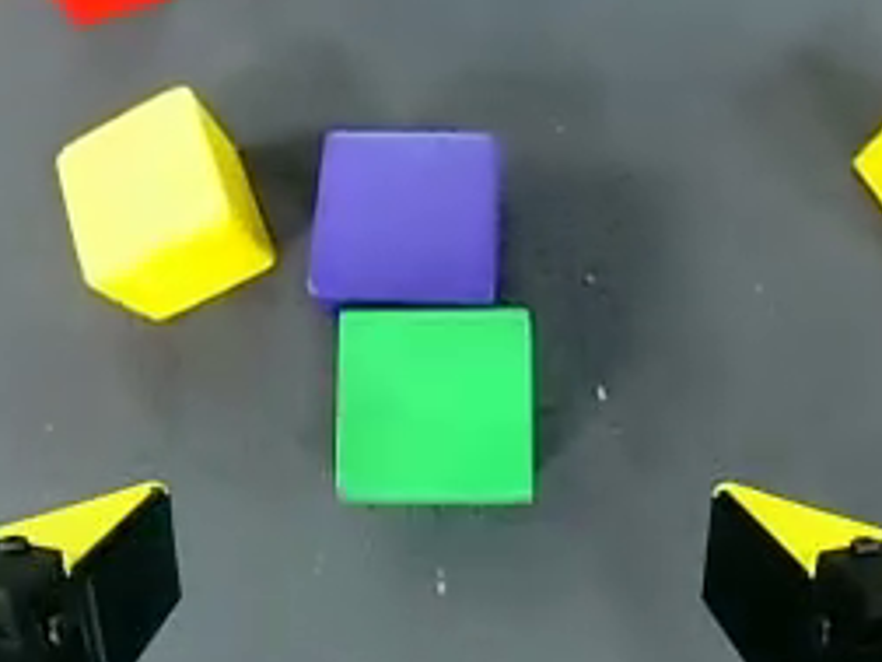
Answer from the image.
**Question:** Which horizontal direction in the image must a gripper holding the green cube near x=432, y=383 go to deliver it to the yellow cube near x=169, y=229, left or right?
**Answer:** Left.

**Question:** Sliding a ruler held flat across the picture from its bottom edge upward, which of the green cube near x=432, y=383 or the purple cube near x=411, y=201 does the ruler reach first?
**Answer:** The green cube.

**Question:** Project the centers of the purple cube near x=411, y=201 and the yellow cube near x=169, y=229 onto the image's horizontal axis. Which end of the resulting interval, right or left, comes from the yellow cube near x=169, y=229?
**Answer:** Left.

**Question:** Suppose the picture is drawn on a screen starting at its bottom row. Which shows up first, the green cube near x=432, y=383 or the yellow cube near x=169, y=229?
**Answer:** The green cube.

